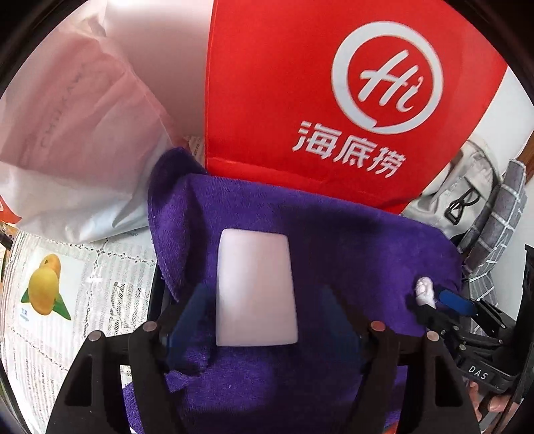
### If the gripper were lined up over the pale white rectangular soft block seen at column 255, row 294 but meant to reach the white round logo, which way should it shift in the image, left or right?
right

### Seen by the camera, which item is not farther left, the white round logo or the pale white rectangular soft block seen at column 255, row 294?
the white round logo

